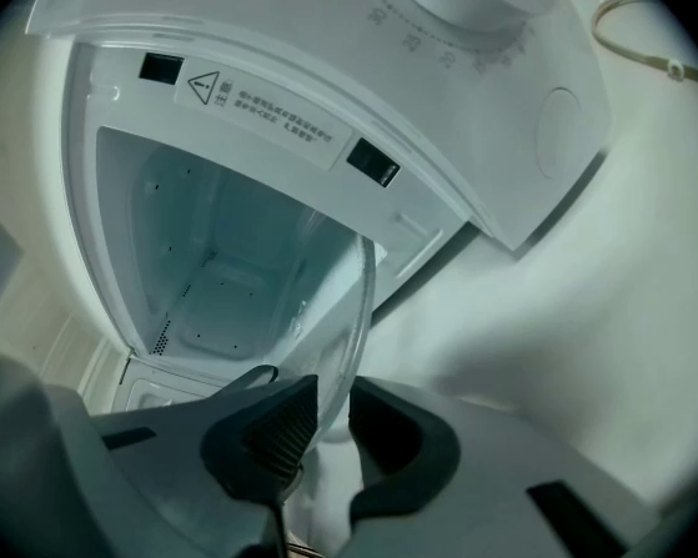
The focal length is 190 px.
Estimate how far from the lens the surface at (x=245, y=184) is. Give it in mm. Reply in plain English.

The range from the camera to the surface at (x=245, y=184) is 279 mm.

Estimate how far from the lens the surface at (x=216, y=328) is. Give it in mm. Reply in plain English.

The range from the camera to the surface at (x=216, y=328) is 281 mm.

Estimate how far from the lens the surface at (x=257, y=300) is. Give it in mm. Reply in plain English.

The range from the camera to the surface at (x=257, y=300) is 370 mm.

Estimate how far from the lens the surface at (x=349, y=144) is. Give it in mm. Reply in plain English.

The range from the camera to the surface at (x=349, y=144) is 69 mm.

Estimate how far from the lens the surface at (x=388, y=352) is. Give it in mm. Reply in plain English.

The range from the camera to the surface at (x=388, y=352) is 145 mm.

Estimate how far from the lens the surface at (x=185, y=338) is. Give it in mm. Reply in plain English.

The range from the camera to the surface at (x=185, y=338) is 227 mm.

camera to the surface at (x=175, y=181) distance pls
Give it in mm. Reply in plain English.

Relative to the camera, the surface at (x=175, y=181) sits at a depth of 164 mm.

